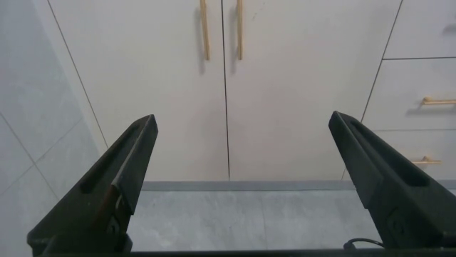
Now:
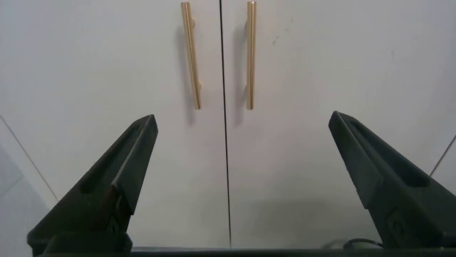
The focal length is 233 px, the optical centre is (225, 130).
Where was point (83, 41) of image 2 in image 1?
[143, 17]
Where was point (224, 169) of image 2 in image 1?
[223, 107]
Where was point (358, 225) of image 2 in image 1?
[320, 159]
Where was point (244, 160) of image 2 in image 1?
[236, 99]
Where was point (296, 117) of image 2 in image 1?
[269, 67]
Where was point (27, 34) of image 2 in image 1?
[112, 12]
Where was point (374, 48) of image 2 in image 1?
[311, 21]
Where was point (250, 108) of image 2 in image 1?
[240, 58]
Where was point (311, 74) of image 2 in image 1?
[275, 38]
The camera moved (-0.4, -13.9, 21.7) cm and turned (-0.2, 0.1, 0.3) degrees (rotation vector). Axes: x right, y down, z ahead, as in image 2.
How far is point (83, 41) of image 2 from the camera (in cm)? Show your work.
In image 1: (143, 17)
Lens distortion: small
Without the rotation = (143, 17) rotated by (0.2, -0.1, -0.3) degrees = (142, 16)
Shift in x = 142 - 83 = 59 px
Pixels from centre = 142 - 225 = -83 px
Depth = (focal length * move right - pixels from centre * move ahead) / shift = (233 * (-0.4) - (-83) * 21.7) / 59 = (-93.2 - (-1801.1)) / 59 = 1707.9 / 59 = 28.9 cm
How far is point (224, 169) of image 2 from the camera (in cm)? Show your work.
In image 1: (223, 107)
Lens distortion: small
Without the rotation = (223, 107) rotated by (0.2, -0.1, -0.3) degrees = (222, 106)
Shift in y = 106 - 169 = -63 px
Pixels from centre = 106 - 130 = -24 px
Depth = (focal length * move down - pixels from centre * move ahead) / shift = (233 * (-13.9) - (-24) * 21.7) / (-63) = (-3238.7 - (-520.8)) / (-63) = -2717.9 / (-63) = 43.1 cm
